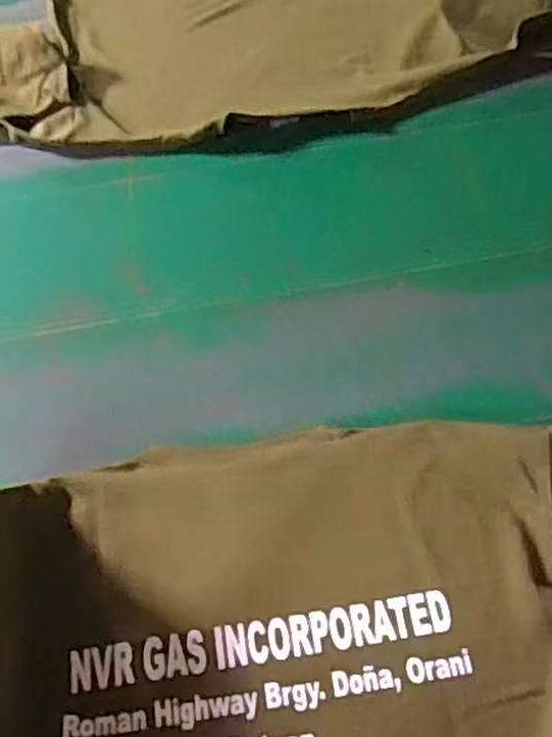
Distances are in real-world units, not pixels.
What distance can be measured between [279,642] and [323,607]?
0.131ft

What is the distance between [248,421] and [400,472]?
0.139 meters

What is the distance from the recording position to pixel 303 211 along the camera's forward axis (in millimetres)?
728

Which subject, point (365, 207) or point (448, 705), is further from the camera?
point (365, 207)

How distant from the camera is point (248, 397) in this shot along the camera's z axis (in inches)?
24.70

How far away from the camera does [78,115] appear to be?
0.832 metres

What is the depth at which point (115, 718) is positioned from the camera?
0.480m

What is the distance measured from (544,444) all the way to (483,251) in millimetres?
213

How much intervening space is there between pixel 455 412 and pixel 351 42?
0.495m

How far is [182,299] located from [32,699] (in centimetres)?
35.3

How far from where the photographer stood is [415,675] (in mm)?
486

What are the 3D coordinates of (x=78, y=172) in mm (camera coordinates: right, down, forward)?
(-204, -201, 766)

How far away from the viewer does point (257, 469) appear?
56.7 cm

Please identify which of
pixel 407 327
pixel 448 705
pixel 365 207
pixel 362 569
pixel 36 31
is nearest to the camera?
pixel 448 705

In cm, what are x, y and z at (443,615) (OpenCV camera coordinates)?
(11.6, 17.1, 50.4)

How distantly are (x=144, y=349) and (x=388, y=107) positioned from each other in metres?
0.388

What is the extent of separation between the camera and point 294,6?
0.933m

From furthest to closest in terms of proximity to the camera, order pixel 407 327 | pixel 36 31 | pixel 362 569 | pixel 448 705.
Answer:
1. pixel 36 31
2. pixel 407 327
3. pixel 362 569
4. pixel 448 705

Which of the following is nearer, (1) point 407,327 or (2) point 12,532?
(2) point 12,532

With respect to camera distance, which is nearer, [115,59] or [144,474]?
[144,474]

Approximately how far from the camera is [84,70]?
0.894m

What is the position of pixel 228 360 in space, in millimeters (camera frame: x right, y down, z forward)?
(-42, -6, 641)

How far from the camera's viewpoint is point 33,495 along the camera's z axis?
550 millimetres
